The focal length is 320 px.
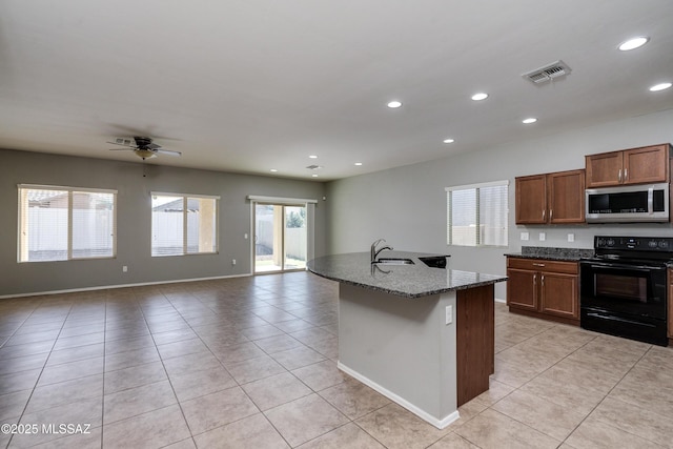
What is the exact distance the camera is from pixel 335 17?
7.02 ft

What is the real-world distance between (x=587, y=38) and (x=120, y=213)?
8.02m

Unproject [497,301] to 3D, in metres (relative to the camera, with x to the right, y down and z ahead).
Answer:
(2.76, 1.31, 5.49)

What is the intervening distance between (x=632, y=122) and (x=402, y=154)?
3239 millimetres

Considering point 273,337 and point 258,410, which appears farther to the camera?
point 273,337

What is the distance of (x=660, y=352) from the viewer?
10.9ft

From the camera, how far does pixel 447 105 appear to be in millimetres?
3666

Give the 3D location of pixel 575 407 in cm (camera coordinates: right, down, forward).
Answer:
(174, 133, 233)

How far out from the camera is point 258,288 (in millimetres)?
6875

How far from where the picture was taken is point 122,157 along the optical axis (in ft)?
21.3

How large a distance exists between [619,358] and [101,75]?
5677 mm

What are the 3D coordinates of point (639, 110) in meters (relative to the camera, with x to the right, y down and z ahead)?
(3.62, -1.36, 3.83)

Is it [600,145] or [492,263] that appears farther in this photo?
[492,263]

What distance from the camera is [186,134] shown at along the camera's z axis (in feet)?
16.0

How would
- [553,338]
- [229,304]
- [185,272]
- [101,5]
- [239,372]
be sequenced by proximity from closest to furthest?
[101,5], [239,372], [553,338], [229,304], [185,272]

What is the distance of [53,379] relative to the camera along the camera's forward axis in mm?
2826

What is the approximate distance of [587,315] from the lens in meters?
4.03

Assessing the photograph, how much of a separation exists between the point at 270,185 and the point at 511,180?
597 centimetres

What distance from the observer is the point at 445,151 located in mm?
5914

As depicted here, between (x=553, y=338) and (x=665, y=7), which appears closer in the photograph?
(x=665, y=7)

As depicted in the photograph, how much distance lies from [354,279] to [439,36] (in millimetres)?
1884

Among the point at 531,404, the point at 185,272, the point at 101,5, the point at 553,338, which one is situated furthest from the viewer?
the point at 185,272

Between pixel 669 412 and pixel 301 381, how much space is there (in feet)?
8.87
